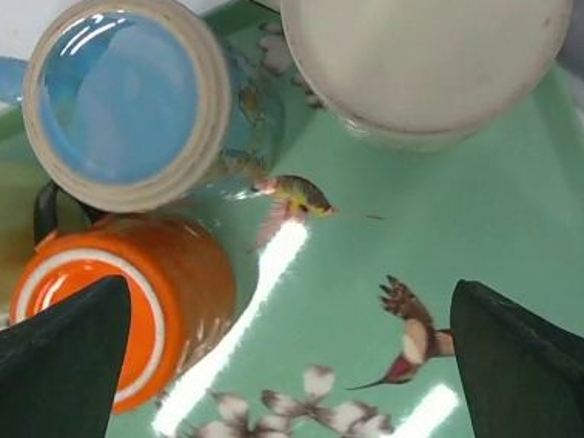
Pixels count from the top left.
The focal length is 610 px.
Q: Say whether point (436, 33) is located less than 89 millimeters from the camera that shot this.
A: no
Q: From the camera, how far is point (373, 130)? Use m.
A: 0.218 meters
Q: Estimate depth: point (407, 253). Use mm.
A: 325 millimeters
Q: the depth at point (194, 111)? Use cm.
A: 22.2 centimeters
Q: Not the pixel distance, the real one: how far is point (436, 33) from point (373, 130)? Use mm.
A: 40 millimeters
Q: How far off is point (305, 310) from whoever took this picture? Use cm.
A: 33.6 centimeters
